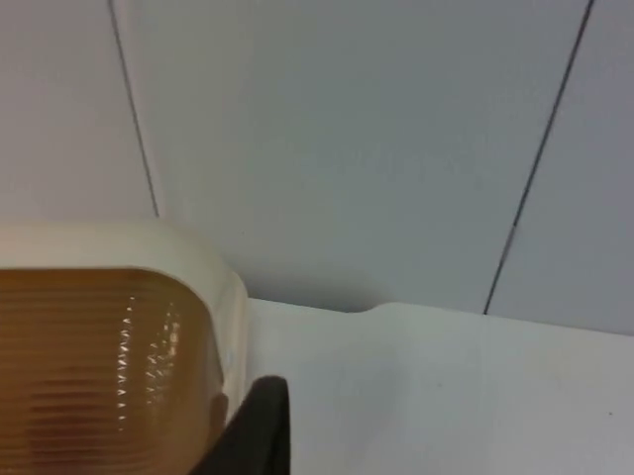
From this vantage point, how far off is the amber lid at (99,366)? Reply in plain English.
The amber lid at (99,366) sits about 0.438 metres away.
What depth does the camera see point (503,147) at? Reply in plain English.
Looks like 0.566 metres.
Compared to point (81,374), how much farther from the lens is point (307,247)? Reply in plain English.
That's about 0.272 metres.
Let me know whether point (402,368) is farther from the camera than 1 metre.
no
